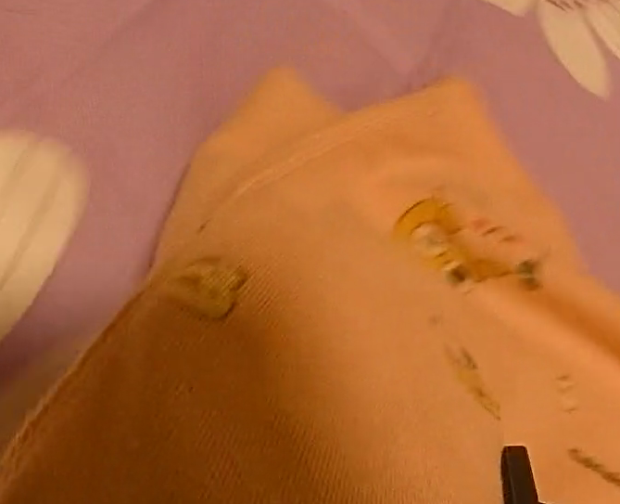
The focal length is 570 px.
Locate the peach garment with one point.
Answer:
(324, 424)

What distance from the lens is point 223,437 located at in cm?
8.7

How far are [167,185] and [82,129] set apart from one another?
0.031m

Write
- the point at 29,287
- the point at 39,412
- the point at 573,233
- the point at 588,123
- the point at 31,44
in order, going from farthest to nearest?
the point at 588,123, the point at 573,233, the point at 31,44, the point at 29,287, the point at 39,412

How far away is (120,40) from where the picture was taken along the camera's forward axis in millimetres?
174

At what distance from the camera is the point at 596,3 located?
0.363m

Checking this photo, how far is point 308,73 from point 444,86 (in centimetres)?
5.4

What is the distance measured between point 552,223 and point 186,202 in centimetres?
14.3

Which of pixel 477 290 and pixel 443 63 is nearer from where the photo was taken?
pixel 477 290

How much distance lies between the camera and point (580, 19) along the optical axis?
0.362 meters

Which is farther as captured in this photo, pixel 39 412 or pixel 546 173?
pixel 546 173

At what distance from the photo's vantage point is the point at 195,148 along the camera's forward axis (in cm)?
17.2

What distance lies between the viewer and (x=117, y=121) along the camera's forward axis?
0.534ft

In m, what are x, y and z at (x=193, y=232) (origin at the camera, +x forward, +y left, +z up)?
(0.145, 0.030, 0.005)

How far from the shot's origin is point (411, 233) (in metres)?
0.172

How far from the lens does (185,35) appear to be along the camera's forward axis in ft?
0.615

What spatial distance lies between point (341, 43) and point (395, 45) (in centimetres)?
3.0

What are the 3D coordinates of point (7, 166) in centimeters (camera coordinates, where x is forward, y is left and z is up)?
(14.1, 8.5, 2.5)
